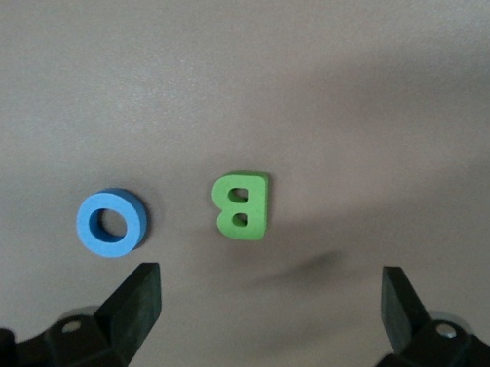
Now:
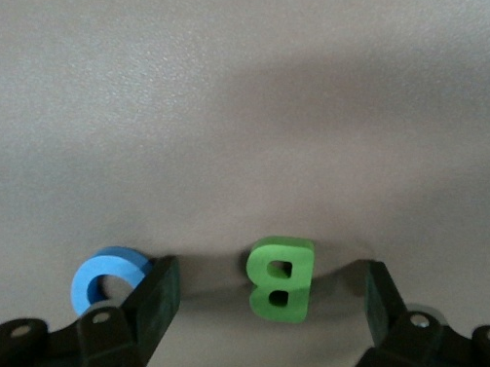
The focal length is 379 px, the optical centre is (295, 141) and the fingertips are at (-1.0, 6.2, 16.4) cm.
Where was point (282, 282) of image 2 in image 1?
[241, 206]
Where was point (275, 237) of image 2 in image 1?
[235, 171]
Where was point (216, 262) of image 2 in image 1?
[189, 193]
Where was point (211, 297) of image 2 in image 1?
[185, 221]
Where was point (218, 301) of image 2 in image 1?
[193, 227]
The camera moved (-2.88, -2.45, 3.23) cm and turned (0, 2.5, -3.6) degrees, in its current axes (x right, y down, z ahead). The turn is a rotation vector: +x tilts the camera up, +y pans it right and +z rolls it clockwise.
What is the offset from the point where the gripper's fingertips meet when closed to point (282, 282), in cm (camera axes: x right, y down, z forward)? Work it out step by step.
Match in image 1: (241, 206)
Lens distortion: small
Corrected for the turn = (241, 206) rotated by (0, -2.5, 3.6) degrees = (220, 202)
Parallax in y = 202 − 282 = -80 px
Pixels from centre = 202 − 141 = 61 px
Depth = (focal length × move down − pixels from centre × move ahead) ÷ parallax = (379 × (-2.45) − 61 × 3.23) ÷ (-80) = (-928.55 − 197.03) ÷ (-80) = -1125.58 ÷ (-80) = 14.1 cm
Right of the camera = (x − centre x) × depth ÷ focal length = (282 − 295) × 14.1 ÷ 379 = -0.5 cm
Down from the camera = (y − centre y) × depth ÷ focal length = (282 − 141) × 14.1 ÷ 379 = 5.2 cm
From the fingertips = (right, down, depth) − fingertips = (-0.5, 5.2, 14.1) − (-1.0, 6.2, 16.4) = (0.5, -1.0, -2.3) cm
Between the fingers? maybe
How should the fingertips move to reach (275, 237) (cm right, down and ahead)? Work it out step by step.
Match in image 1: (235, 171)
Lens distortion: small
Corrected for the turn = (235, 171) rotated by (0, -2.5, 3.6) degrees = (216, 167)
Parallax in y = 167 − 237 = -70 px
Pixels from centre = 167 − 141 = 26 px
Depth = (focal length × move down − pixels from centre × move ahead) ÷ parallax = (379 × (-2.45) − 26 × 3.23) ÷ (-70) = (-928.55 − 83.98) ÷ (-70) = -1012.53 ÷ (-70) = 14.5 cm
Right of the camera = (x − centre x) × depth ÷ focal length = (275 − 295) × 14.5 ÷ 379 = -0.8 cm
Down from the camera = (y − centre y) × depth ÷ focal length = (237 − 141) × 14.5 ÷ 379 = 3.7 cm
From the fingertips = (right, down, depth) − fingertips = (-0.8, 3.7, 14.5) − (-1.0, 6.2, 16.4) = (0.2, -2.5, -1.9) cm
Between the fingers? no
